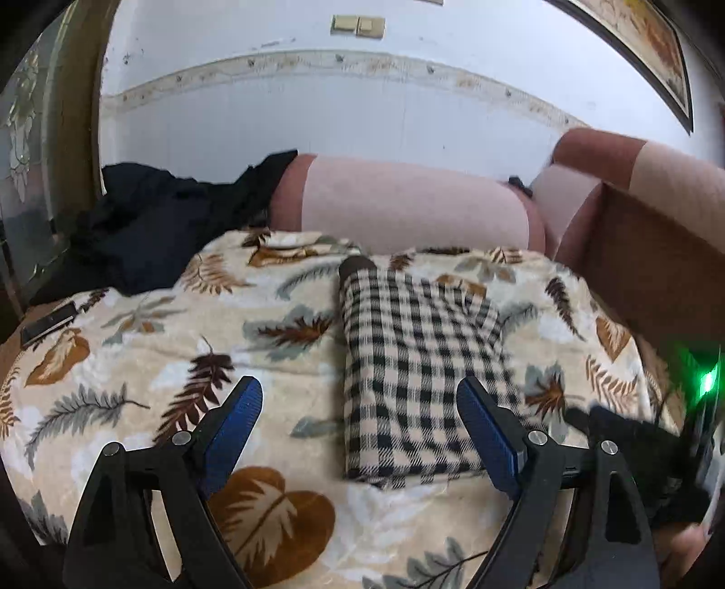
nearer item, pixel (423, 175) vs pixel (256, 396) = pixel (256, 396)
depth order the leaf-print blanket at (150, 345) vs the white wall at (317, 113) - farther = white wall
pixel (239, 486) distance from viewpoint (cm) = 19.2
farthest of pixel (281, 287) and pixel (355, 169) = pixel (355, 169)
